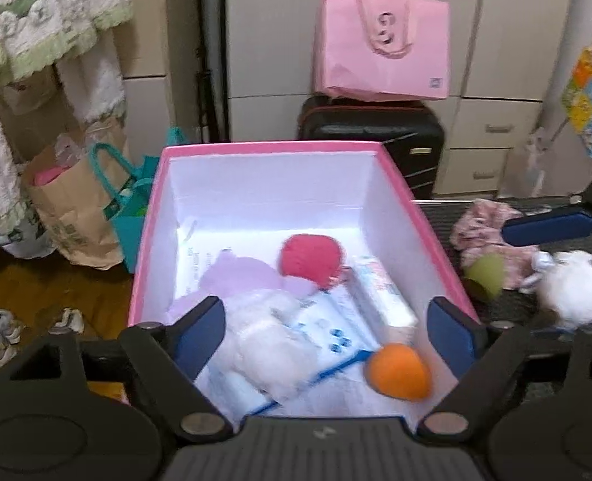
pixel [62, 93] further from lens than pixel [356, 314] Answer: Yep.
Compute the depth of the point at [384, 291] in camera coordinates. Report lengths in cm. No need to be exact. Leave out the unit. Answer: 33
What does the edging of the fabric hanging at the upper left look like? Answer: It has a frilly, lacy edge in white and pale green.
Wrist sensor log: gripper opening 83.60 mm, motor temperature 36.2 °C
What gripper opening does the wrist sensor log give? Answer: The gripper opening is 83.60 mm.
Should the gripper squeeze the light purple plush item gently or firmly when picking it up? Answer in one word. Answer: Gently
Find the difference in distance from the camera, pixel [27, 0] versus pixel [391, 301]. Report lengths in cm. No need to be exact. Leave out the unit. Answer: 22
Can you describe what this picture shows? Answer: A robot gripper is held over an open white box with a pink rim that contains soft toys and packages, with bags, a black case and cabinets behind it.
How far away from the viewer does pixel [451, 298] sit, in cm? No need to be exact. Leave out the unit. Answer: 26
